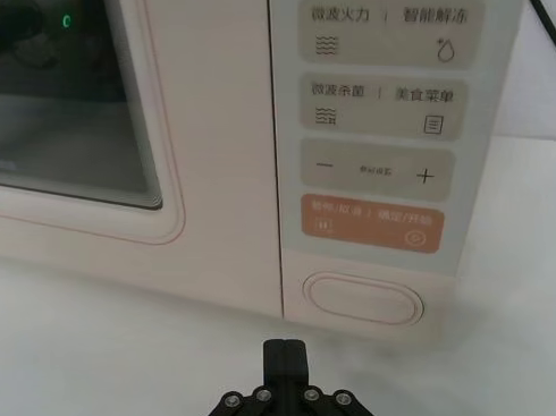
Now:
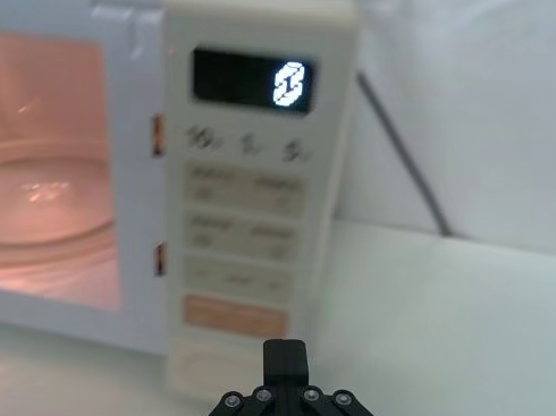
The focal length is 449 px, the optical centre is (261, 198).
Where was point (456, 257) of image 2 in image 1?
out of view
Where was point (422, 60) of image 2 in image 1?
out of view
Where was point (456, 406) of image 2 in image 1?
out of view
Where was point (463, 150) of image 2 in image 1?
out of view
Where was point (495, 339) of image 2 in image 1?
out of view
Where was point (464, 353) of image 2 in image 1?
out of view
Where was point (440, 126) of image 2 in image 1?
out of view
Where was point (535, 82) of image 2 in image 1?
out of view
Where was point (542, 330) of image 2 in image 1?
out of view
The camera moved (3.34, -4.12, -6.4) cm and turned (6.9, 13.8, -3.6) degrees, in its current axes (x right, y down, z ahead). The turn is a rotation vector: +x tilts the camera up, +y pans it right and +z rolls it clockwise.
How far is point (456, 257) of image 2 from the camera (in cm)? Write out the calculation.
Same point in image 1: out of view, so can't triangulate
Estimated depth ≈ 28.8 cm
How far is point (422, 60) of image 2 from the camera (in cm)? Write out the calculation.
Same point in image 1: out of view, so can't triangulate
Estimated depth ≈ 25.5 cm
